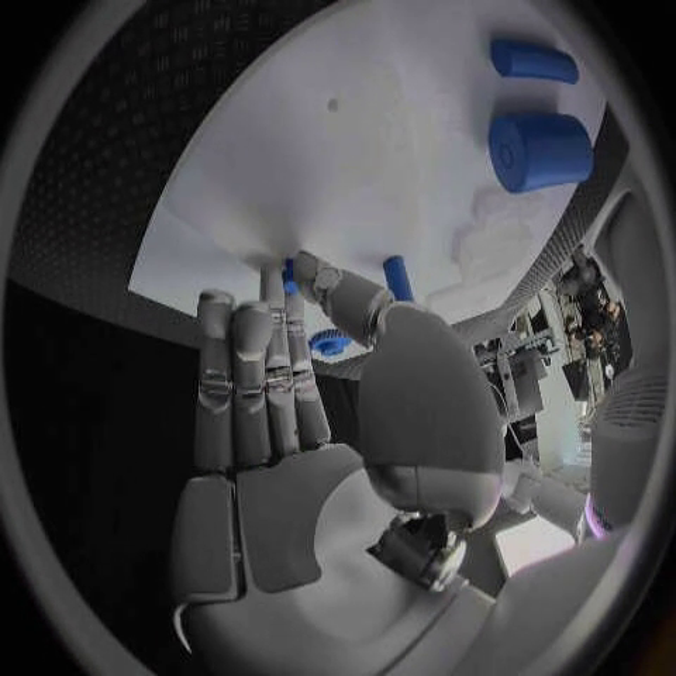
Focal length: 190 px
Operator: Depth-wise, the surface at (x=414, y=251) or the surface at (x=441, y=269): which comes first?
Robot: the surface at (x=414, y=251)
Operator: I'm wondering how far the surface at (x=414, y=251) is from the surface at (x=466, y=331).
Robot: 0.40 m
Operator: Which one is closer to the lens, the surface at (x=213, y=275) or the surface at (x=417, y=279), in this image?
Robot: the surface at (x=213, y=275)
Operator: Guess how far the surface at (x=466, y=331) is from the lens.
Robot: 0.42 m
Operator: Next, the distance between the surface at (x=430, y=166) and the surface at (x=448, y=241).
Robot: 0.07 m
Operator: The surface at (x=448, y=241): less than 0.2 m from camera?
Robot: yes
